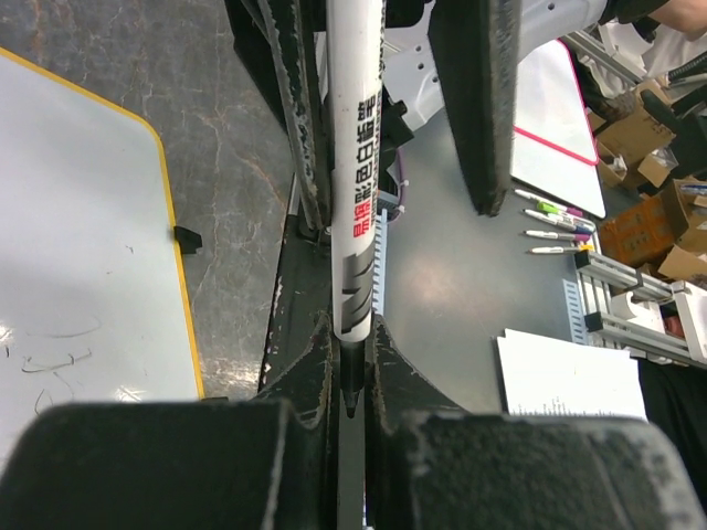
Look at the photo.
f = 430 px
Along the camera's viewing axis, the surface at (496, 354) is 23 inches out.
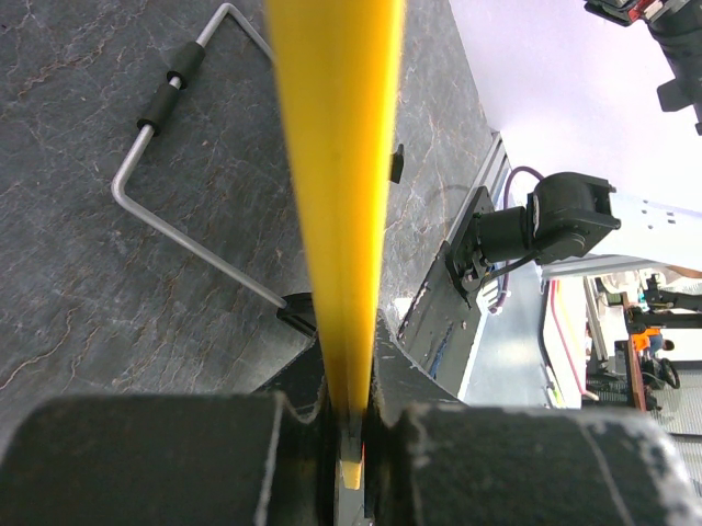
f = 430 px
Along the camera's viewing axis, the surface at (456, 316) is 18 inches out.
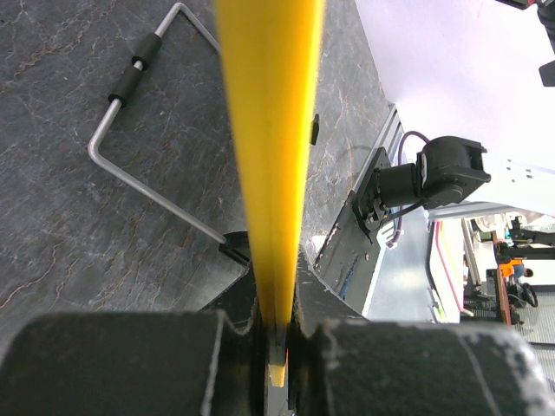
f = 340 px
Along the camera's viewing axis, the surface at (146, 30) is 9 inches out.
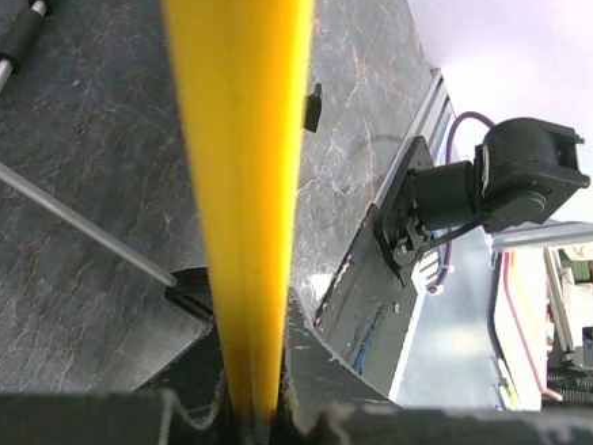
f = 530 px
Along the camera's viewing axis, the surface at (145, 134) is 10 inches out.
